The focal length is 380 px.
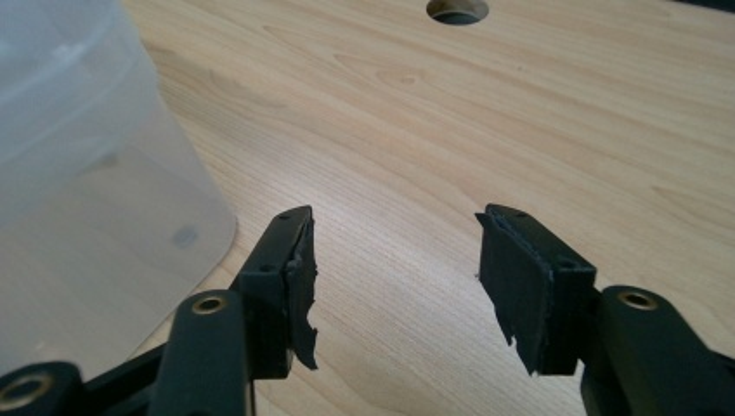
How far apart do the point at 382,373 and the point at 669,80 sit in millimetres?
253

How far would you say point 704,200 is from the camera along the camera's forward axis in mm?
188

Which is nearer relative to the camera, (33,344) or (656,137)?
(33,344)

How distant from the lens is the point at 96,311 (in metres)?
0.140

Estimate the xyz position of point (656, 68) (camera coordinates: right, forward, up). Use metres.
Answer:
(0.189, 0.245, 0.091)

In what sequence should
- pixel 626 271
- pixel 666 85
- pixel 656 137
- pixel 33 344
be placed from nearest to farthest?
pixel 33 344 → pixel 626 271 → pixel 656 137 → pixel 666 85

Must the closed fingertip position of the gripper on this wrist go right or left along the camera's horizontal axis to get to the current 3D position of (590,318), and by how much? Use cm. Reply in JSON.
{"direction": "right", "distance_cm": 3.3}

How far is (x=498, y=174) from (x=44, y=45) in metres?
0.191

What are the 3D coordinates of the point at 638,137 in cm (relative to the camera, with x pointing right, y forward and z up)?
(15.5, 21.3, 4.0)

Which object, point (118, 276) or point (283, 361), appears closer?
point (283, 361)

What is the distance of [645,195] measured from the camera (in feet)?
0.630

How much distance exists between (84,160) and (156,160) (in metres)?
0.026

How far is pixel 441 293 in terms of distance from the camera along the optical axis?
171 mm

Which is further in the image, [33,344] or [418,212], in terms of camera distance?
[418,212]

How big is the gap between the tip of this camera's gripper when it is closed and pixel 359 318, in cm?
7.1

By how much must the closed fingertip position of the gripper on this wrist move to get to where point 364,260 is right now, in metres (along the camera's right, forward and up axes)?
(-0.010, 0.071, -0.019)

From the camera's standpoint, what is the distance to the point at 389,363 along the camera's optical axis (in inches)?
6.14

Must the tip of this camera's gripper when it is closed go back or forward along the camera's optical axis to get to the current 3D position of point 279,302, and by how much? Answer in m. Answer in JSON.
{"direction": "back", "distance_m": 0.042}

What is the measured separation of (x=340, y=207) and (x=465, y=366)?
0.320 ft

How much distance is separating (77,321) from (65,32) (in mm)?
98

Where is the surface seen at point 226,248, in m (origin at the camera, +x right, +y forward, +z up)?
(-0.070, 0.188, -0.020)

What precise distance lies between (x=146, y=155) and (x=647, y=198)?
0.746 feet

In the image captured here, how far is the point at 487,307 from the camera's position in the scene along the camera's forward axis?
167 millimetres

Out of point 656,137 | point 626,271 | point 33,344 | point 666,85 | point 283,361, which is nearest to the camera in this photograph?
point 283,361

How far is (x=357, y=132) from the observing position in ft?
0.759

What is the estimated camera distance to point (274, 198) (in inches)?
8.20

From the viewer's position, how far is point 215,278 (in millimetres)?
183
